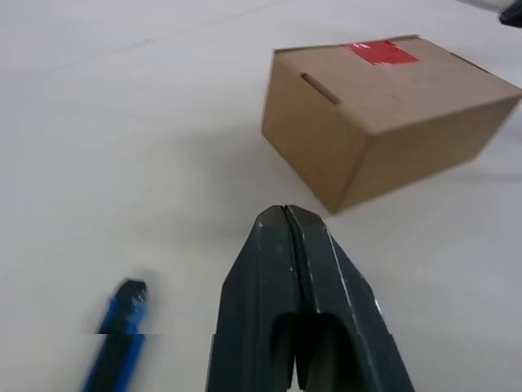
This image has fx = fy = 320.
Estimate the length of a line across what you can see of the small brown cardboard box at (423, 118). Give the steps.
Physical size ≈ 16.6 cm
Opposite edges: (264, 135), (512, 109)
Size in the image = √((512 - 264)² + (135 - 109)²) = 249 px
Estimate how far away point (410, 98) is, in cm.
17.5
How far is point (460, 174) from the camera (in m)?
0.226
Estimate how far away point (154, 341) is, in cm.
12.7
